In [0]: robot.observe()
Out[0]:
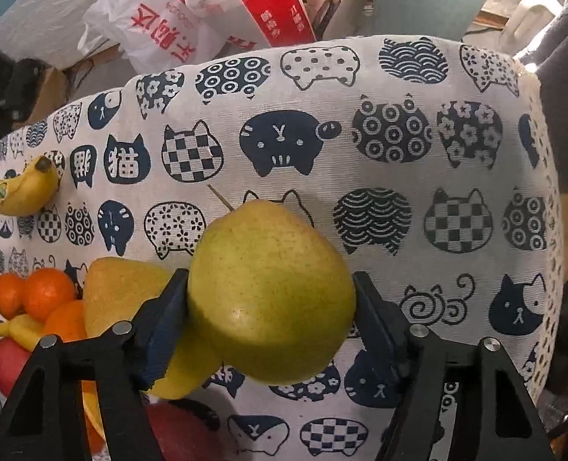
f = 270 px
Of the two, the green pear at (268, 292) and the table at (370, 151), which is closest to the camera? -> the green pear
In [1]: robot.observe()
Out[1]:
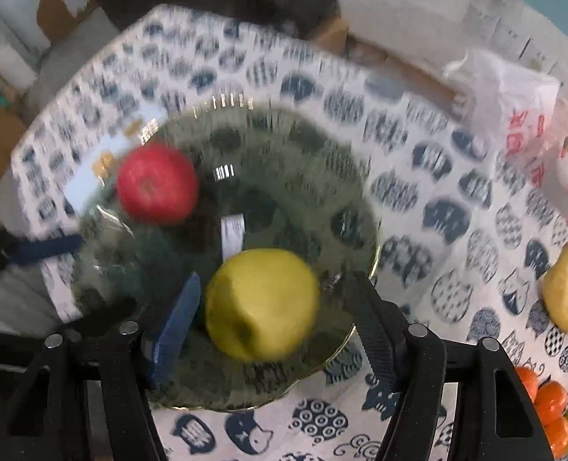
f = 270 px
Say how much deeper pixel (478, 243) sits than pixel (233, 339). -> approx. 39 mm
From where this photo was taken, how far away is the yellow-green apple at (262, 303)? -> approx. 140 mm
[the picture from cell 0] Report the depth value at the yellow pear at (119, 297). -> approx. 101 mm
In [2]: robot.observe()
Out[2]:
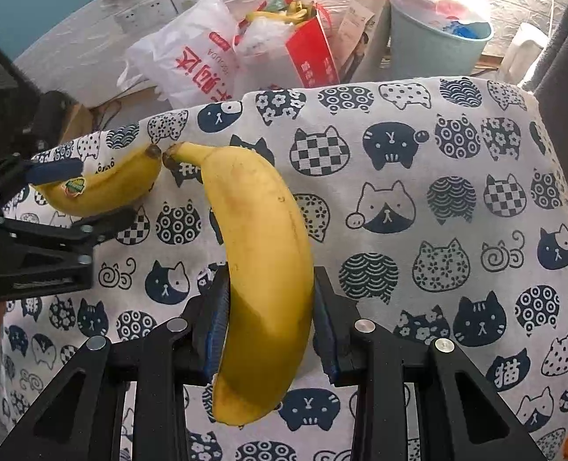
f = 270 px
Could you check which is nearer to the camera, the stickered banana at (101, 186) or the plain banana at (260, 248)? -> the plain banana
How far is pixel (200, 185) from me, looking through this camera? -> approx. 195 mm
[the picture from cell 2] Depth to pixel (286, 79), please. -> approx. 481 mm
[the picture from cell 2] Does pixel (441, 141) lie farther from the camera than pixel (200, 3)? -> no
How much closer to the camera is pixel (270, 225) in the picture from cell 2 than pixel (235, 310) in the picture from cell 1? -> 33 mm
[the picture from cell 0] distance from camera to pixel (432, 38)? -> approx. 109 mm
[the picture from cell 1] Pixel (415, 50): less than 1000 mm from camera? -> yes
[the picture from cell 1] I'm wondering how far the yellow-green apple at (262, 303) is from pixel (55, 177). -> approx. 349 mm
